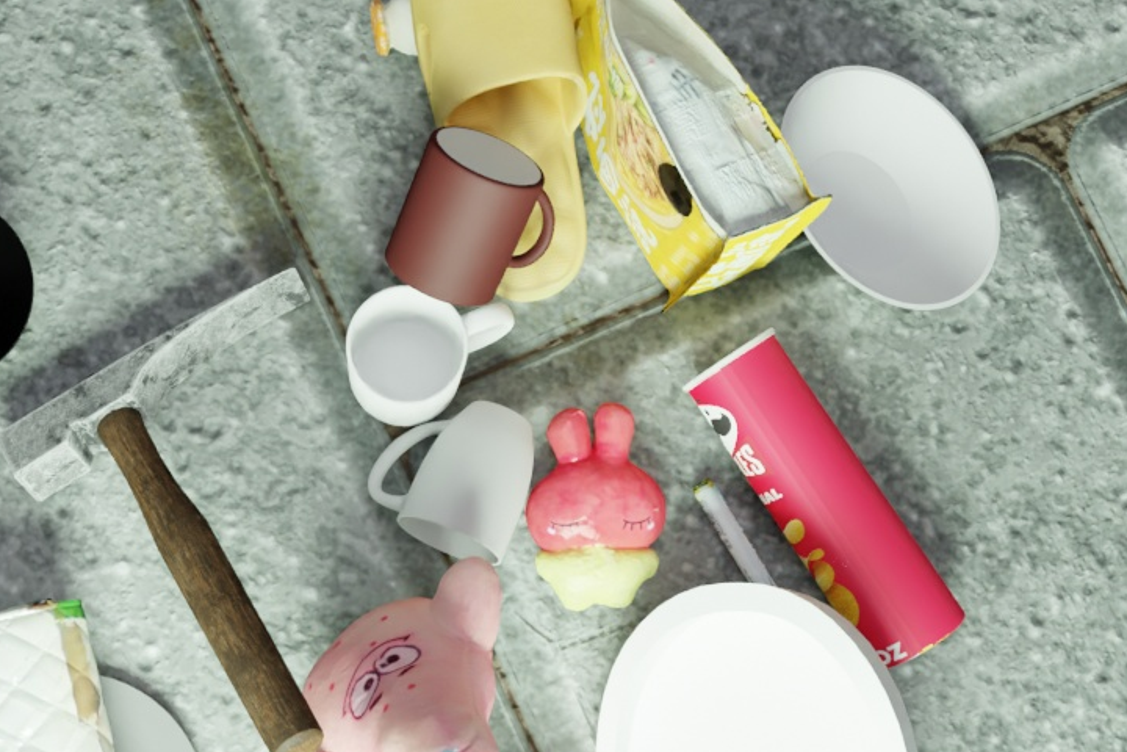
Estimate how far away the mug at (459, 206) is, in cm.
87.5
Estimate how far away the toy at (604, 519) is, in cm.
92.9
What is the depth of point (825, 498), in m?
0.891
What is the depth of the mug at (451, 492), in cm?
92.3
